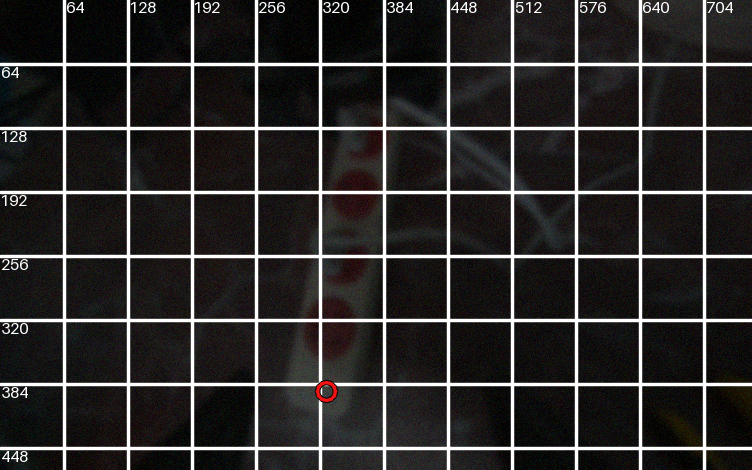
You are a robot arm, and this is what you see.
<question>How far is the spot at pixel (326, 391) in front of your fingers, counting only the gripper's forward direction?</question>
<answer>4.5 cm.</answer>
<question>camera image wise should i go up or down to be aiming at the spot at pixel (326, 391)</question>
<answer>Down.</answer>
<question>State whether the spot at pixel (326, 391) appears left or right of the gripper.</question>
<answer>Left.</answer>
